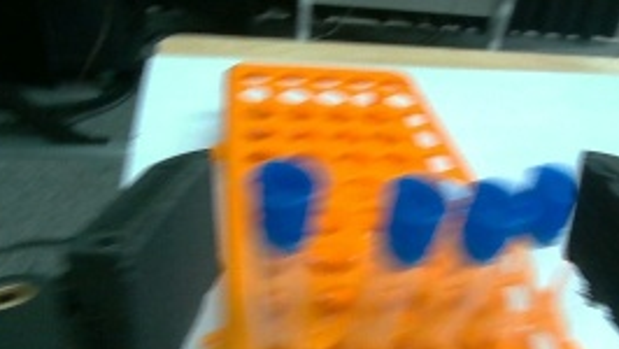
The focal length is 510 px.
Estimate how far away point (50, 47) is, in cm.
127.6
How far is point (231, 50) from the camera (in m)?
0.51
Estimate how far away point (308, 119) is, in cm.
28.7
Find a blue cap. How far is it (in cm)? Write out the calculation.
Location: (417, 212)
Opposite edges: (408, 267), (422, 179)
Size in pixels = √((422 - 408)² + (267 - 179)²) = 89 px
True size ≈ 2.2 cm
Distance from the camera = focal length × true size / size in pixels = 510 × 2.2 / 89 = 12.6 cm
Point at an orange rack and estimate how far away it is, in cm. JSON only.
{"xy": [340, 117], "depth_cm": 29.4}
